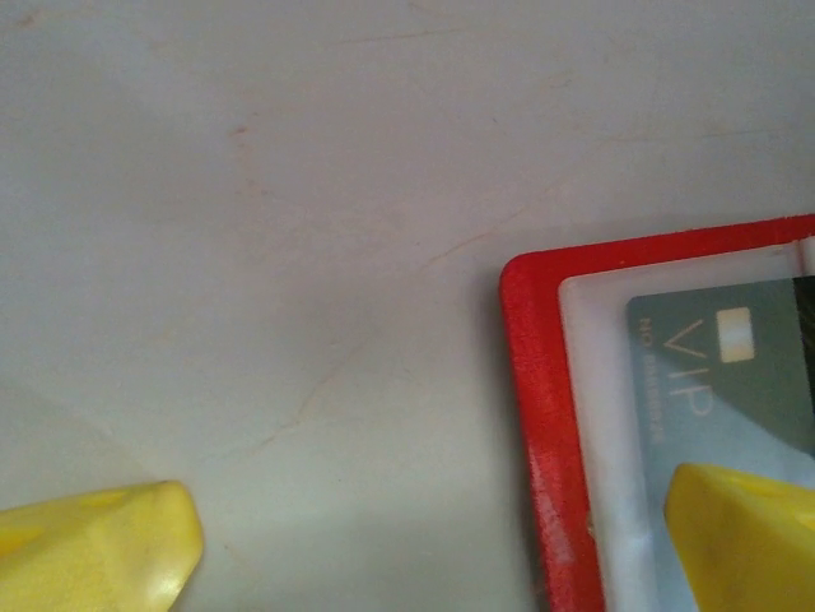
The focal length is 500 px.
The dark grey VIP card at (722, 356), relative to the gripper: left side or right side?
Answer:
Right
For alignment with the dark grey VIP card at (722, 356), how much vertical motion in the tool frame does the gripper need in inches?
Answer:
0.7 inches up
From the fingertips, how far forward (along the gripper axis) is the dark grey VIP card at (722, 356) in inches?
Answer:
Approximately 0.8 inches
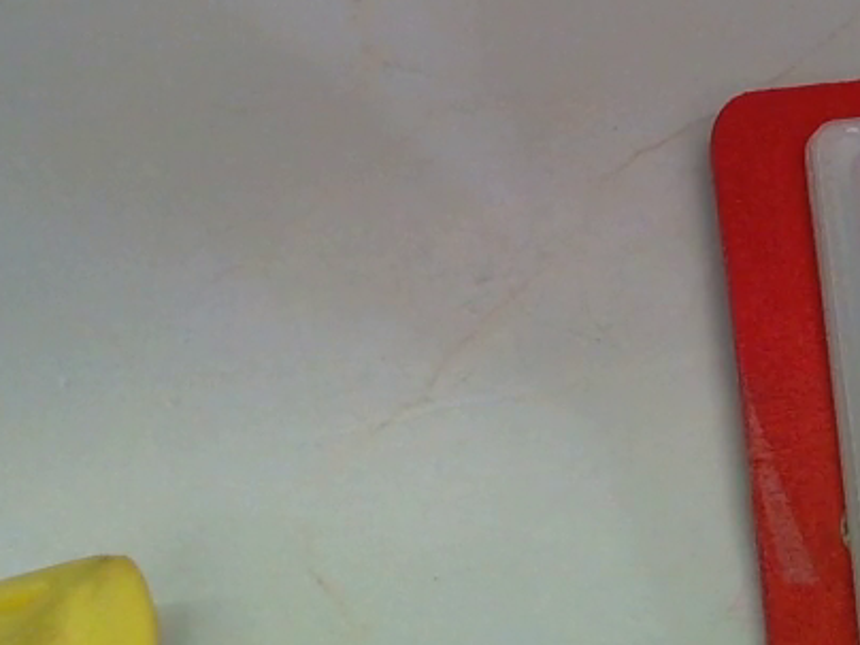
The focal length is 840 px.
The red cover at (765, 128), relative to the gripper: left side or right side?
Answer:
Right
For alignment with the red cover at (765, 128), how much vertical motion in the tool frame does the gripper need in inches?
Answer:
1.7 inches up
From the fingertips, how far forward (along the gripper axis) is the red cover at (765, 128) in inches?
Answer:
Approximately 1.4 inches
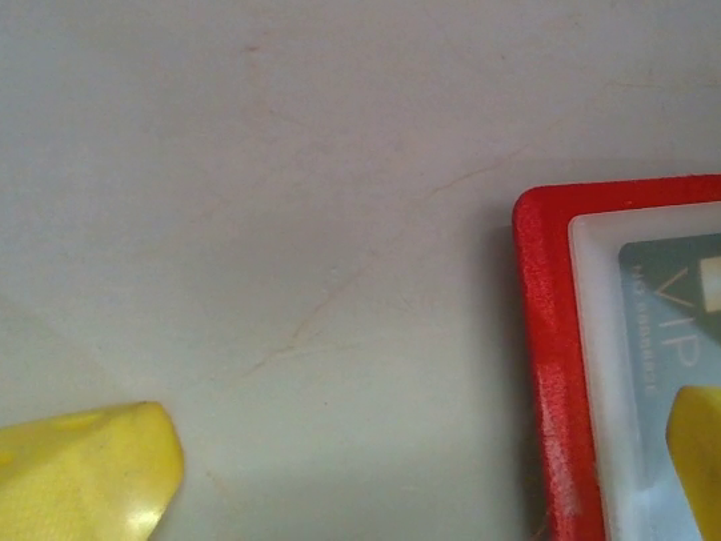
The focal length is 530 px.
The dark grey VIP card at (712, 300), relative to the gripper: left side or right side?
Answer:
Right
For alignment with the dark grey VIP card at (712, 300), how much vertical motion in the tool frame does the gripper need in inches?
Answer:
0.4 inches up
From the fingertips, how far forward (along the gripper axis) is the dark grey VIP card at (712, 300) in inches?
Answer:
Approximately 0.8 inches
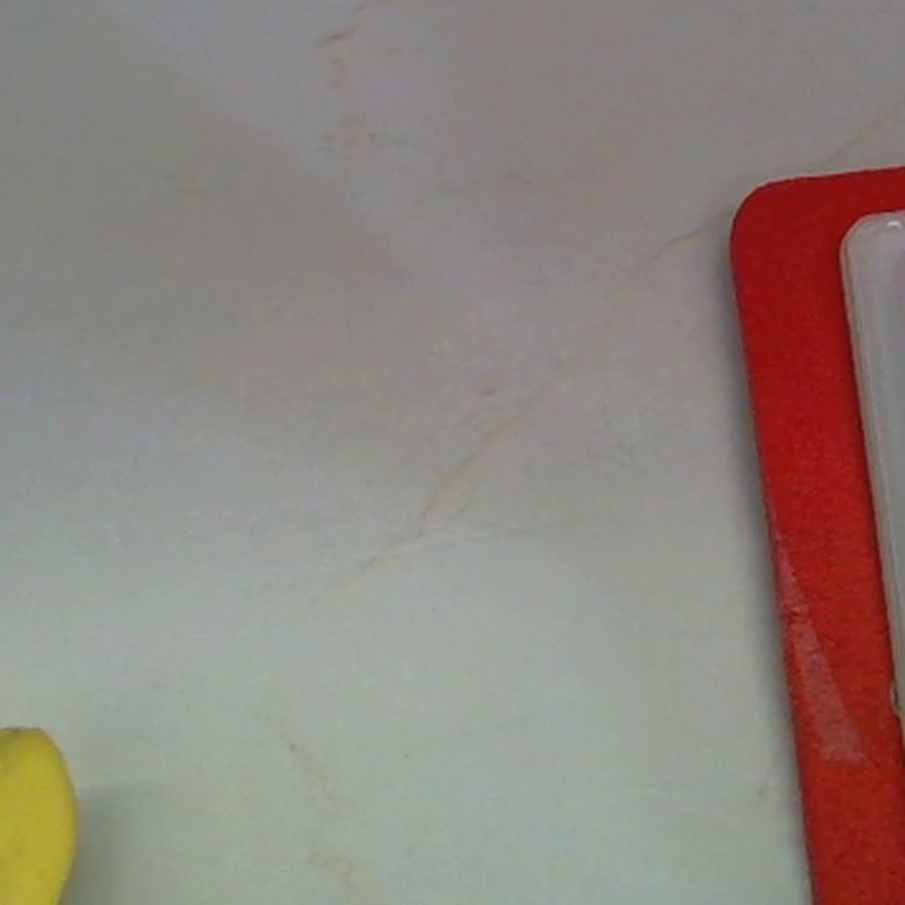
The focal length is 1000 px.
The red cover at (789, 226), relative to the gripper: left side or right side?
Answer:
Right
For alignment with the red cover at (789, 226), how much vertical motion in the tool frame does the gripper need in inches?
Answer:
1.7 inches up
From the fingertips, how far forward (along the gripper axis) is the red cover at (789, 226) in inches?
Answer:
Approximately 1.4 inches
